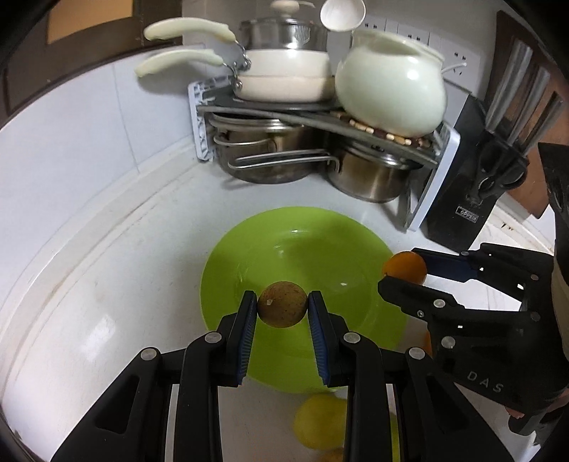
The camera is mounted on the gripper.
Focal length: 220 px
Looking through the camera, the brown fruit at (282, 304) is about 11.3 cm away.
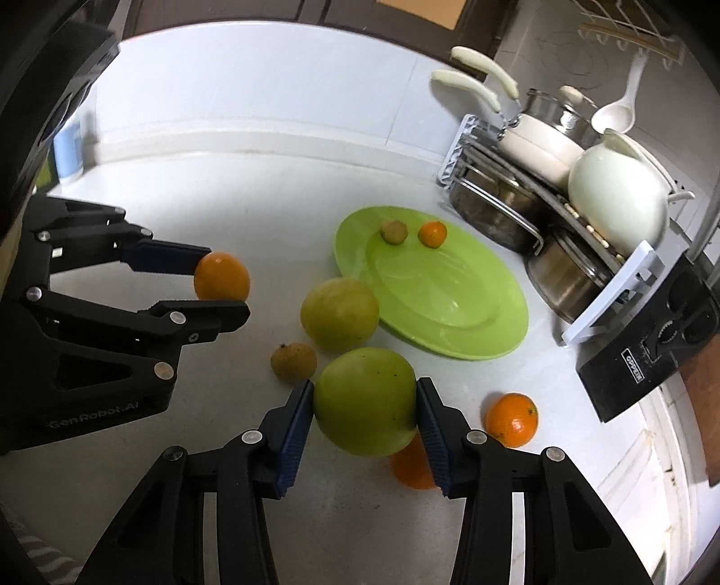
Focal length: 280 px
Looking through the camera, the spot at (498, 219) is about 38.6 cm away.
